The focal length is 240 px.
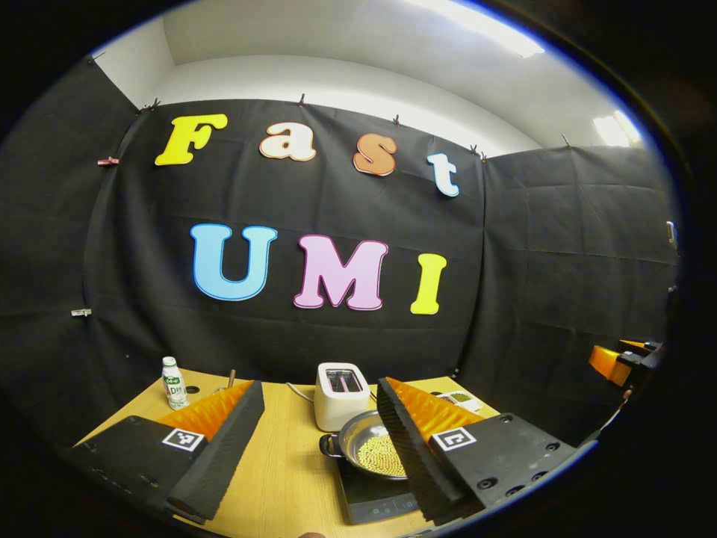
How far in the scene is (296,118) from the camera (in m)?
0.920

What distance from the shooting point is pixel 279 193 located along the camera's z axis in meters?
0.891

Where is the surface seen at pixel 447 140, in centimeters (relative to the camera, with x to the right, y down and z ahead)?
(54.7, -84.7, 115.8)

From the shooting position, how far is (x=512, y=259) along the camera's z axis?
3.448ft

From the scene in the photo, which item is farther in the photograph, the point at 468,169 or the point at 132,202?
the point at 468,169

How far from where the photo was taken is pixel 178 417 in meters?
0.069

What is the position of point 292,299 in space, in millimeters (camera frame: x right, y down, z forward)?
(-254, 133, 906)

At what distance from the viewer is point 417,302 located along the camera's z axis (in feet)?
3.474

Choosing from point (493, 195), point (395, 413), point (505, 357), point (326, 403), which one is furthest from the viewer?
point (493, 195)

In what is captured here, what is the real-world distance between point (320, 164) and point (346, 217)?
30.0 centimetres

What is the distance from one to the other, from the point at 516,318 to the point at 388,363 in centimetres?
68.7

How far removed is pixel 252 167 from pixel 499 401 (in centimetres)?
172.6

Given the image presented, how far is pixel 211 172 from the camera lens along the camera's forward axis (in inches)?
30.60

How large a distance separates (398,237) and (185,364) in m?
1.086

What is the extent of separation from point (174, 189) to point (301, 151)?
572mm

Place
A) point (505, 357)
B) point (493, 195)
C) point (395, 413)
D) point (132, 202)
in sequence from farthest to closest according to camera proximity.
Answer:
point (493, 195) > point (505, 357) > point (132, 202) > point (395, 413)

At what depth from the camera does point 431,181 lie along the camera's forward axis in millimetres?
1101

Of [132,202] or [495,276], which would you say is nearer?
[132,202]

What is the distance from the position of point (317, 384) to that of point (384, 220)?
767mm

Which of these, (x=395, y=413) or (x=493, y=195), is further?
(x=493, y=195)

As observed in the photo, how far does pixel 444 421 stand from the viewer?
0.085m

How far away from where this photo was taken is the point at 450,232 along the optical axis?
3.693 ft

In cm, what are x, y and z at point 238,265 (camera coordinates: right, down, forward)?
(-44.4, -1.6, 82.5)
